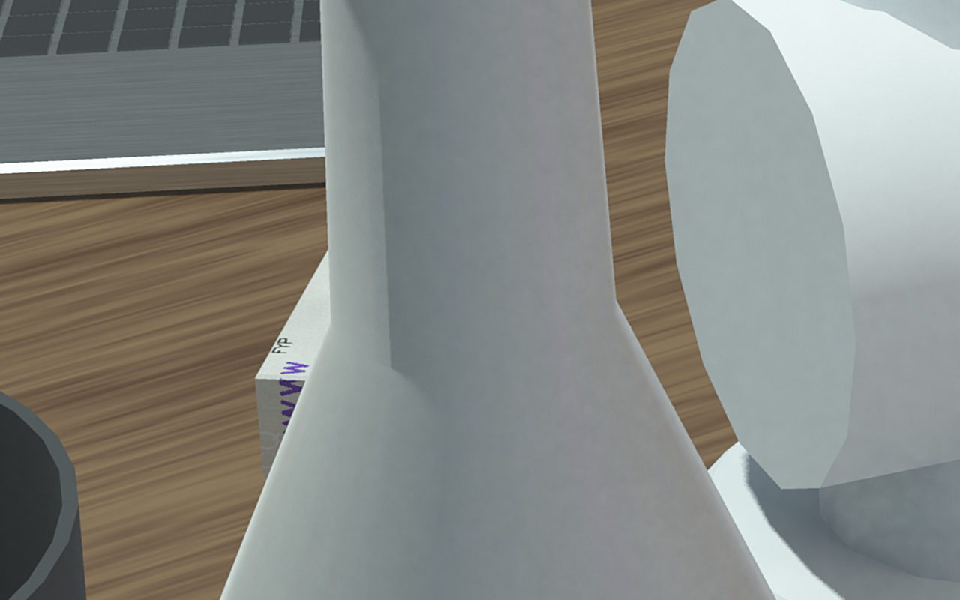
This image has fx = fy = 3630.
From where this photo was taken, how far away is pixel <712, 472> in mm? Close to 806mm.
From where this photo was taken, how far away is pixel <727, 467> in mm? Close to 806mm.
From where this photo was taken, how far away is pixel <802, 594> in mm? Close to 752mm.
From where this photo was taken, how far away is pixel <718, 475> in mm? Close to 803mm.
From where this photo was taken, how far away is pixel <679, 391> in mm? Close to 922mm.
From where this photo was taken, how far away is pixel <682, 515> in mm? Close to 403mm.
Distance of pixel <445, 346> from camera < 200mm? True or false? false
